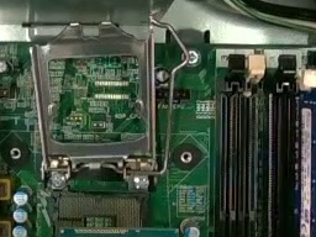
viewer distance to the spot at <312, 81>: 198 mm.
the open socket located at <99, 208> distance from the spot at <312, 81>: 102 mm.
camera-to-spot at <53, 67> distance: 212 mm.
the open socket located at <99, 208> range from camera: 214 mm.
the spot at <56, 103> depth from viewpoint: 213 mm.
